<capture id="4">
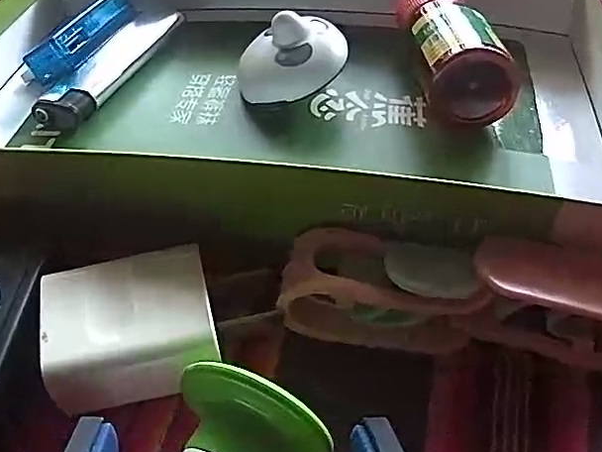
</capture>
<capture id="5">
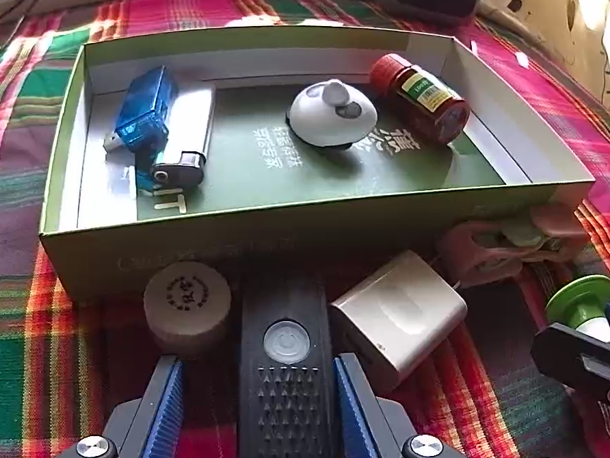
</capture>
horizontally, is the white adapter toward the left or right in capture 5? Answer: right
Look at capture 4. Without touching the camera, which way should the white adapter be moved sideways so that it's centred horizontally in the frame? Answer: right
